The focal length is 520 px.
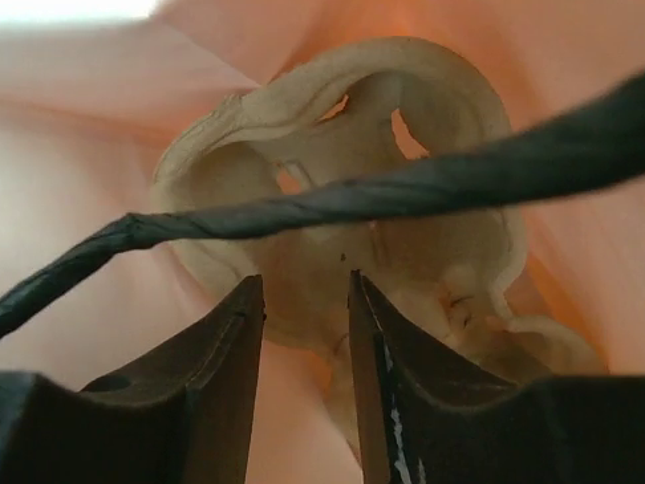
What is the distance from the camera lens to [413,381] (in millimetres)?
76

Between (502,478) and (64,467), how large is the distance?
0.109ft

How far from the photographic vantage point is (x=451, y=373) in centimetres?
8.2

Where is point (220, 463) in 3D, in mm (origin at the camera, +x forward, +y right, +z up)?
(82, -16, -35)

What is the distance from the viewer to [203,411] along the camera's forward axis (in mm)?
69

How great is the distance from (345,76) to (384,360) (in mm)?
68

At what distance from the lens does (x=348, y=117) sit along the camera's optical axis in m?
0.143

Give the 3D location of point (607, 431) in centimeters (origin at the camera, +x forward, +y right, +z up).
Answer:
(3.2, 1.7, -1.2)

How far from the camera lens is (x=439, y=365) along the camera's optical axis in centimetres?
8.5

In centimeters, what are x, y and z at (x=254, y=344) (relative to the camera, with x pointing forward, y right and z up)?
(12.1, -1.6, -2.3)

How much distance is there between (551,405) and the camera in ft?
0.110

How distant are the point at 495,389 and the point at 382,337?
29 millimetres

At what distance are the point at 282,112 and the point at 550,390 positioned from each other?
0.107 m

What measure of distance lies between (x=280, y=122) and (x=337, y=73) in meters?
0.019

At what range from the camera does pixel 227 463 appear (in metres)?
0.089

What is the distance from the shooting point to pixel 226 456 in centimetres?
8.8

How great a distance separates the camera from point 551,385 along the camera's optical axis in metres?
0.034
